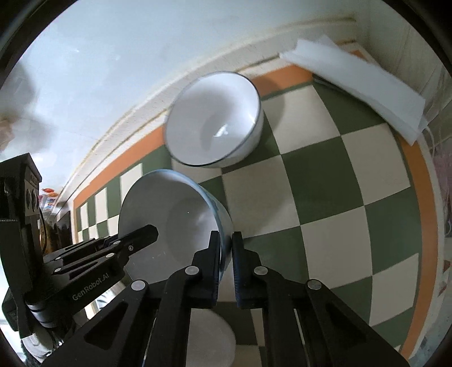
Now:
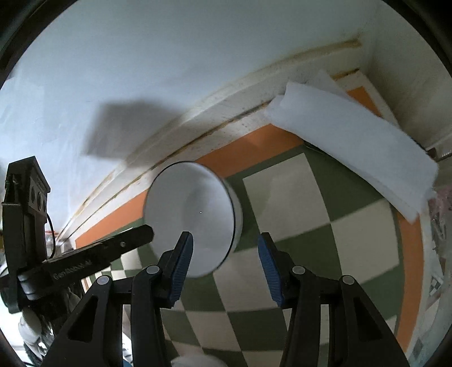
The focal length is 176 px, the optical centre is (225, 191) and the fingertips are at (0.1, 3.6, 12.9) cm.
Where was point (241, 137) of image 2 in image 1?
[259, 75]
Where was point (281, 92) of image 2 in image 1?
[293, 47]
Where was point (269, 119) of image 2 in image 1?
[287, 60]
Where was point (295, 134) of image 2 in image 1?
[311, 71]
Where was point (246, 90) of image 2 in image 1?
[266, 40]
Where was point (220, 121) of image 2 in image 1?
[242, 64]
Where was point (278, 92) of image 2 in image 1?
[291, 46]
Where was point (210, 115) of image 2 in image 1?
[236, 56]
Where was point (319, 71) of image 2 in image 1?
[323, 35]
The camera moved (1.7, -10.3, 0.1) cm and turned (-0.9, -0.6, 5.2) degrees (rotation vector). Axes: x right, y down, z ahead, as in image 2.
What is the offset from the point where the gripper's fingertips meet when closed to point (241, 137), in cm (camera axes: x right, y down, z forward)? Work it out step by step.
Match in image 1: (259, 75)
Lens distortion: too large to triangulate
Depth ≈ 19.8 cm
Right of the camera ≈ 1.9 cm
Down from the camera ≈ -6.4 cm
From the fingertips = (right, down, depth) − fingertips = (1.9, -6.4, 19.8) − (0.1, 3.6, 12.9) = (1.8, -10.0, 6.9) cm
Between the fingers? no
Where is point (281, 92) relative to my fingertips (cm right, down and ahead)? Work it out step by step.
Match in image 1: (293, 47)
Lens distortion: too large to triangulate
Depth ≈ 16.1 cm
Right of the camera ≈ 6.0 cm
Down from the camera ≈ -10.7 cm
From the fingertips = (right, down, depth) − fingertips = (6.0, -10.7, 16.1) − (0.1, 3.6, 12.9) = (5.9, -14.3, 3.2) cm
Between the fingers? no
